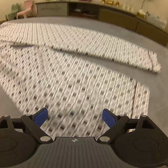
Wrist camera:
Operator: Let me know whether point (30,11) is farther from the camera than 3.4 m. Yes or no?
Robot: no
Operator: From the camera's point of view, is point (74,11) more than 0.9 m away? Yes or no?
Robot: yes
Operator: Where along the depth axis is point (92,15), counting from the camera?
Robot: 1.44 m
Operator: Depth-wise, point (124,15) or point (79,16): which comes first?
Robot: point (124,15)
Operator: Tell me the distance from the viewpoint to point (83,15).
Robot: 1.43 m
